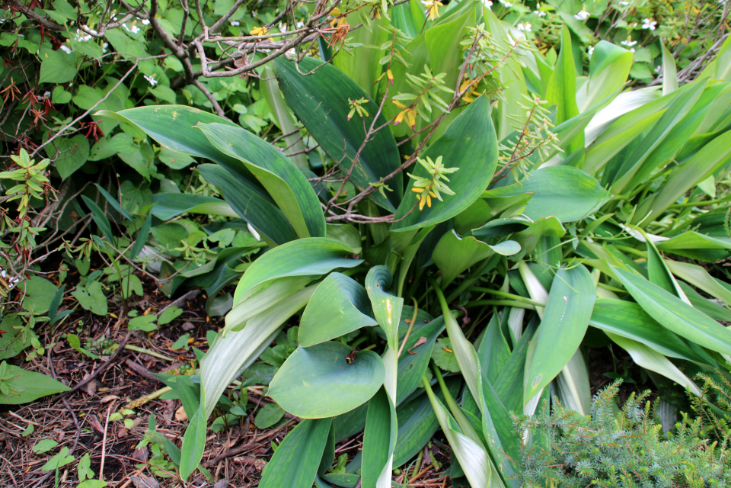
Out of the broad green leaf at 199,146 and the glossy dark green leaf at 336,124, which is closer in?
The broad green leaf.
For a two-finger grasp, how wide is the glossy dark green leaf at 336,124, in centimetres?
About 10.7 centimeters.
please estimate depth for the green stem at 505,295
Use centimetres.
About 88.1 centimeters.
